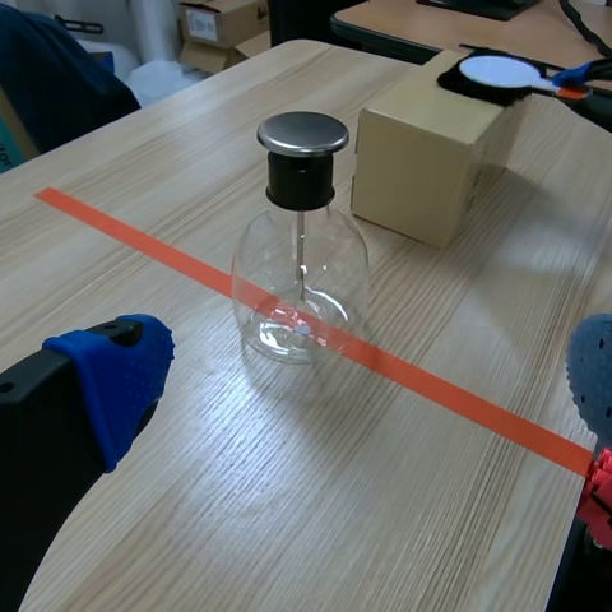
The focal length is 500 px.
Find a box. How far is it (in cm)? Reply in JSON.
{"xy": [434, 147], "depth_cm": 38.9}
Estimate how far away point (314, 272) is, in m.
0.31
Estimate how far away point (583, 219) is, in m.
0.48
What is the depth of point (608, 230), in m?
0.47
